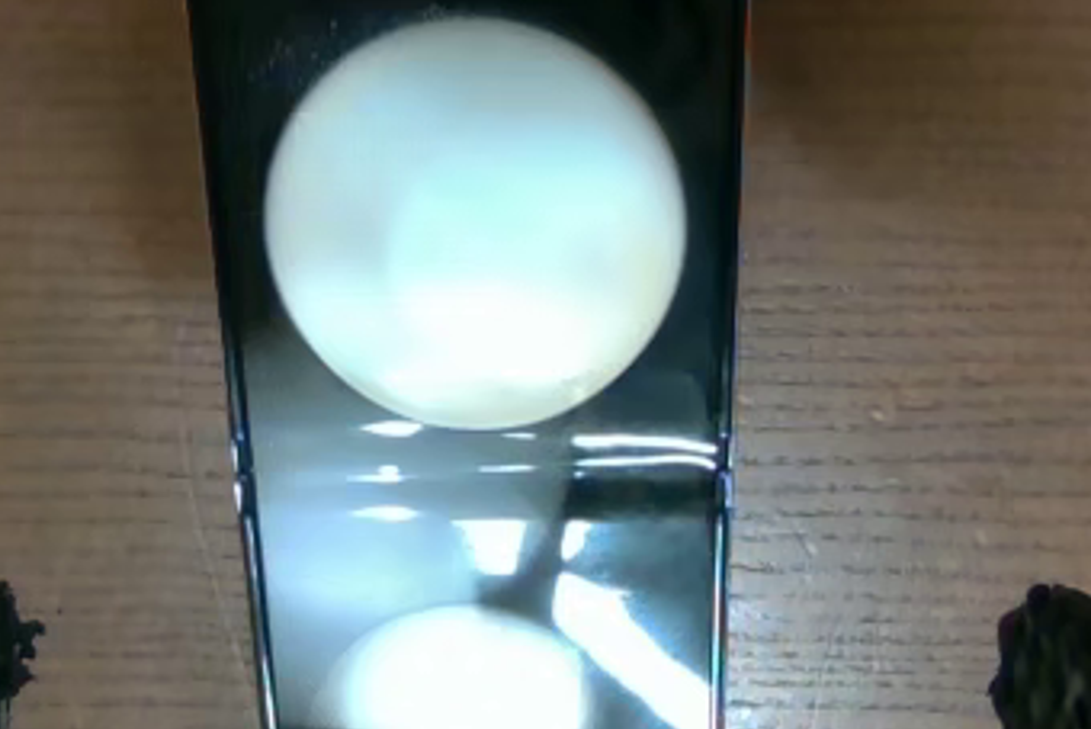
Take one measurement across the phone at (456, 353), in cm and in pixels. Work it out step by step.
Actual size ~ 6.9 cm
Edges: (226, 353), (733, 353)
Apparent size = 733 - 226 = 507 px
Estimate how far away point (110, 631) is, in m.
0.163
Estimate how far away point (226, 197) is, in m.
0.137
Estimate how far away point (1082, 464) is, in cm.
15.1
